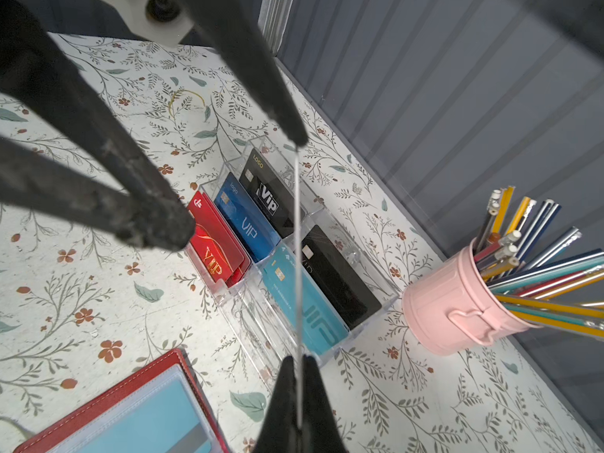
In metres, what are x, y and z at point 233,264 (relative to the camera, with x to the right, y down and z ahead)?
(-0.065, 0.034, 0.251)

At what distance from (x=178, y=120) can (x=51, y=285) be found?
253 millimetres

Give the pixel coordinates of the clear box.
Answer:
[248,317]

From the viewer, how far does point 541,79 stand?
32.1 centimetres

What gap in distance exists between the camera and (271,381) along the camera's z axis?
0.244 m

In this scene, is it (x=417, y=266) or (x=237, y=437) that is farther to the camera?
(x=417, y=266)

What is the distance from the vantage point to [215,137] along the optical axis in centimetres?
39.1

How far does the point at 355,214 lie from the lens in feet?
1.360

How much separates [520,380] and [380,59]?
0.507 meters

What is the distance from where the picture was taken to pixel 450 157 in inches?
16.70

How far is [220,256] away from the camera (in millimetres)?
258

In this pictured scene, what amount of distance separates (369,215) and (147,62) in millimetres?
435

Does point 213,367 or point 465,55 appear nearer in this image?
point 213,367

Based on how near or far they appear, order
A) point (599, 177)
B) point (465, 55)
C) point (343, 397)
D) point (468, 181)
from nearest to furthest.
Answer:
1. point (343, 397)
2. point (599, 177)
3. point (465, 55)
4. point (468, 181)

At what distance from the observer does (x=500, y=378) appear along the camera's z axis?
0.344 metres

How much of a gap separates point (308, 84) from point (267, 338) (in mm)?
544

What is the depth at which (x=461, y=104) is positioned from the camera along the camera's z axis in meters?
0.392

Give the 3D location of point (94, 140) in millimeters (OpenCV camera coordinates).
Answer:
(-59, -23, 74)
